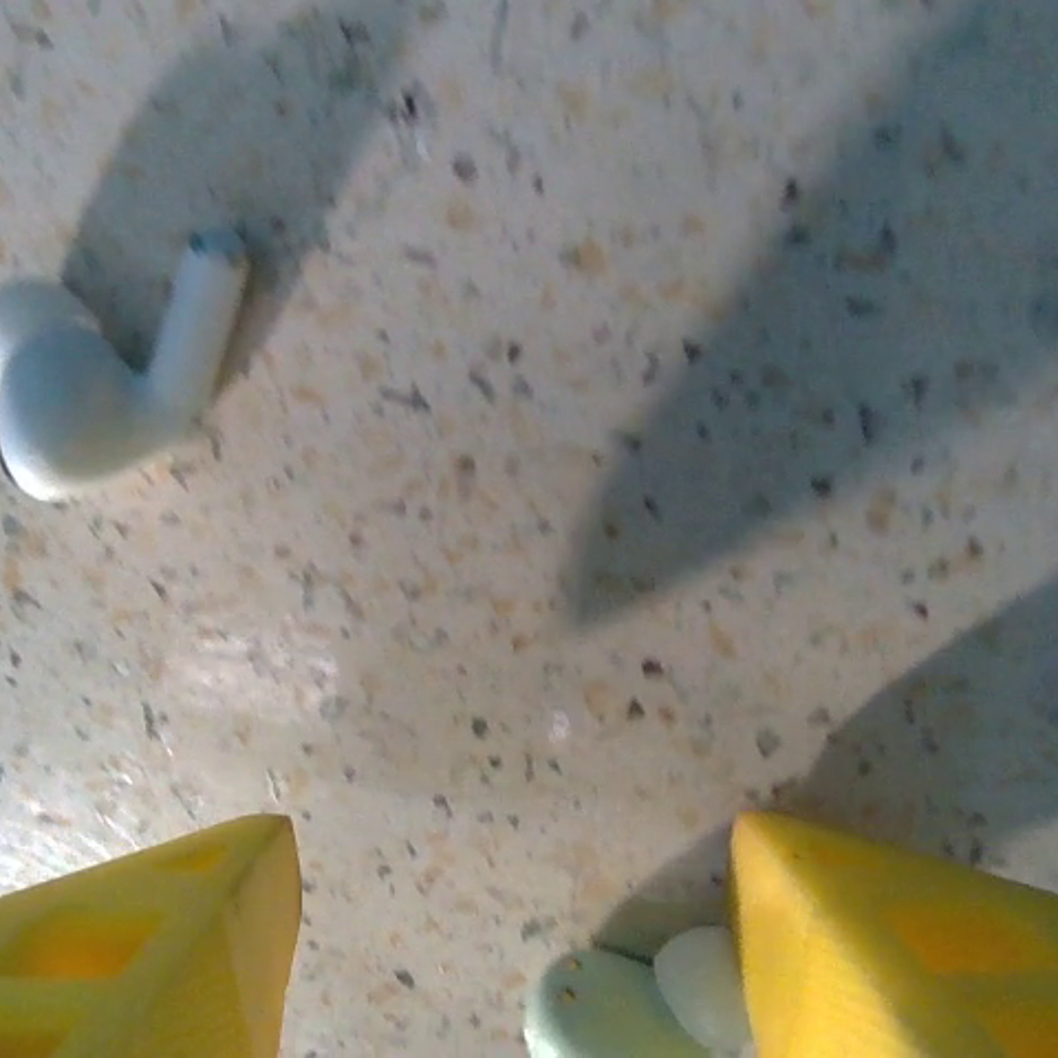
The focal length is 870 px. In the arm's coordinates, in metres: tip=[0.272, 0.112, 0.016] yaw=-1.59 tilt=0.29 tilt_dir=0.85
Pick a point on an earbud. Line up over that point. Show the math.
Earbud: at (82, 417)
Going straight down, the gripper lands at: (526, 818)
Offset right in the picture ≈ -0.041 m
Offset up in the picture ≈ 0.048 m
Picture right, in the arm's axes = (cos(yaw), sin(yaw)) = (cos(-1.59), sin(-1.59)) = (-0.019, -1.000)
Picture up, in the arm's axes = (-sin(yaw), cos(yaw)) = (1.000, -0.019)
Move = offset right × picture right + offset up × picture up = -0.041 × (-0.019, -1.000) + 0.048 × (1.000, -0.019) = (0.049, 0.040) m
Goal = tip + move = (0.272, 0.112) + (0.049, 0.040) = (0.321, 0.152) m
Length of the move = √(0.049² + 0.040²) = 0.063 m
Lined up before moving (within 0.02 m)? 0.063 ≥ 0.02, so no
